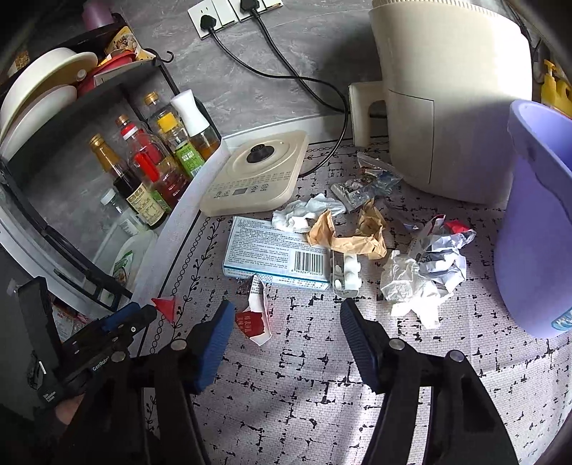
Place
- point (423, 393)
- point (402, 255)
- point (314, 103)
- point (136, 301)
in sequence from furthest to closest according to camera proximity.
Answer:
1. point (314, 103)
2. point (136, 301)
3. point (402, 255)
4. point (423, 393)

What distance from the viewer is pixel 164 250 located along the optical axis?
1.080 feet

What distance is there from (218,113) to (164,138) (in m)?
0.139

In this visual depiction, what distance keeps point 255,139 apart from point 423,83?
0.387 metres

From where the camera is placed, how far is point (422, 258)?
0.562ft

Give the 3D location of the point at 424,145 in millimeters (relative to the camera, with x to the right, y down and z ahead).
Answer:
(155, -111, 191)

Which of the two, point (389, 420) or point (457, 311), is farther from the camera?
point (457, 311)

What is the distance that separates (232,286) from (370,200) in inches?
7.68

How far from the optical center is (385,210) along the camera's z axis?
0.253m

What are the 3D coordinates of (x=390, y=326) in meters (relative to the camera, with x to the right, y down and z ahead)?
(0.096, 0.074, 0.175)

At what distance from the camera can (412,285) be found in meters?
0.170

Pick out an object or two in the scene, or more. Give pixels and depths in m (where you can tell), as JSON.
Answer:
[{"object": "cream air fryer", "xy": [450, 97]}, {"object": "blue-white carton", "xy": [275, 256], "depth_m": 0.209}, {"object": "pill blister", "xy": [348, 274], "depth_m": 0.198}, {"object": "black dish rack", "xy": [98, 102]}, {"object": "purple bucket", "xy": [536, 229]}]

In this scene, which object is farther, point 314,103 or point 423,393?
point 314,103

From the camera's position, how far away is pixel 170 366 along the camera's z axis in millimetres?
63

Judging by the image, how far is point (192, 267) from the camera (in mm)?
309

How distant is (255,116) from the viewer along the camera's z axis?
0.420 m

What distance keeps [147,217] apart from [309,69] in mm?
441

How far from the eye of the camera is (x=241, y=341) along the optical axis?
0.213 meters
